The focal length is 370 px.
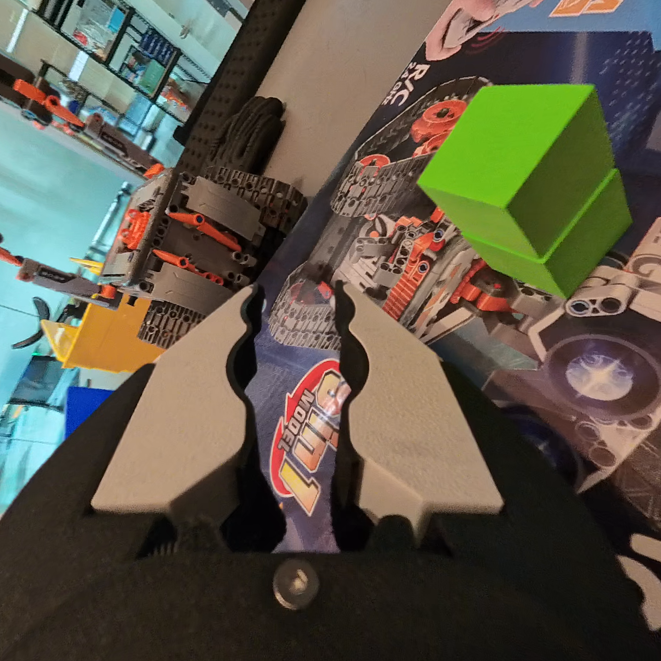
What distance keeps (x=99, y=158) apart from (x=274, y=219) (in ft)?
6.19

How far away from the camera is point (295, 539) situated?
14.3cm

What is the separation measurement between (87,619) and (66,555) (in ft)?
0.04

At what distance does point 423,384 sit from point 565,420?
0.04 metres

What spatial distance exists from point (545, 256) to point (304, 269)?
121mm

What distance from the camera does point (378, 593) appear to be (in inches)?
1.94

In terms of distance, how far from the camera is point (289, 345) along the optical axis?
0.599 ft

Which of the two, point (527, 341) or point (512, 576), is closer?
point (512, 576)

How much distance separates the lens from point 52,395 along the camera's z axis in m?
2.70

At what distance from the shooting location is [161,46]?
386.4 centimetres

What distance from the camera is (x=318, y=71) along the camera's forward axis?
15.65 inches

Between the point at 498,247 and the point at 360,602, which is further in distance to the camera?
the point at 498,247

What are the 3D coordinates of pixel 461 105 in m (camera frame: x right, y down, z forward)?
(0.054, -0.095, 0.160)

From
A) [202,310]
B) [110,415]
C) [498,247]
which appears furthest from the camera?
[202,310]

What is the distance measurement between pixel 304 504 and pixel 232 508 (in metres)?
0.08

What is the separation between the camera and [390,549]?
0.06m

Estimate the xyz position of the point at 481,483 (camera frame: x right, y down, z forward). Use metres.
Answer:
(0.026, 0.027, 0.068)

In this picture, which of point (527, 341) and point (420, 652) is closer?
point (420, 652)

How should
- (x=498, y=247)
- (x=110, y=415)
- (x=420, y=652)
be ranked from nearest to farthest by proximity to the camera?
1. (x=420, y=652)
2. (x=110, y=415)
3. (x=498, y=247)

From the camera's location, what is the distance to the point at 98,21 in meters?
3.84

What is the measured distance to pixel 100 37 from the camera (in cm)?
397.2

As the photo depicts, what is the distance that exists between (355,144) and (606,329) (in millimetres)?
154

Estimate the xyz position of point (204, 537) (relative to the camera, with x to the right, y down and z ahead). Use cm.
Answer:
(-2.0, 3.2, 5.6)
